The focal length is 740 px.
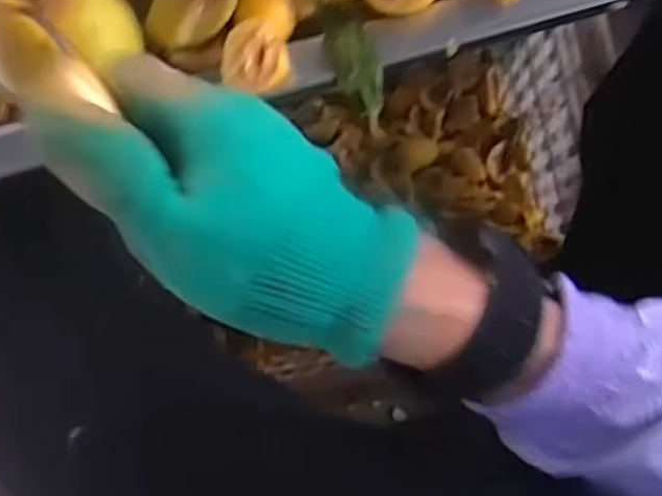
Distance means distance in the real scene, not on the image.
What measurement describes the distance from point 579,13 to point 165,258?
0.217 m

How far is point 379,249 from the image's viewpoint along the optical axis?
0.735 ft

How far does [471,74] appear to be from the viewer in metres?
0.722

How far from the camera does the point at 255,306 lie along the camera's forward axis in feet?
0.709

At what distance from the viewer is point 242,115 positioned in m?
0.230

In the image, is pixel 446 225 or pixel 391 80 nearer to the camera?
pixel 446 225

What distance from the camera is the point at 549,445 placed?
0.827 ft

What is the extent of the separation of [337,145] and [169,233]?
1.676 ft

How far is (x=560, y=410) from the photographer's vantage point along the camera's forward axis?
23.9 centimetres

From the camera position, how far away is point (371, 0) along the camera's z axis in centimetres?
32.3

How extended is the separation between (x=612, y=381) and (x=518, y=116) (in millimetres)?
491

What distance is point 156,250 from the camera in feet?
0.704

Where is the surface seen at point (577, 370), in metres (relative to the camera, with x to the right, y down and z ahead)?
(0.073, 0.037, 0.229)

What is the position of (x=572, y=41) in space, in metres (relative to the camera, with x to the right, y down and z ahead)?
(0.159, -0.137, 0.518)

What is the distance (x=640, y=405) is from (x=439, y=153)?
1.591 ft

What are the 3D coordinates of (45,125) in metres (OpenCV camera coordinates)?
(-0.086, -0.037, 0.216)

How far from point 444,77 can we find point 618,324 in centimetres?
50.8

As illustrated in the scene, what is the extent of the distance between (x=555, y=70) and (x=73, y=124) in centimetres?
43.7

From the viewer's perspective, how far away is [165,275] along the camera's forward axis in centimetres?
21.7
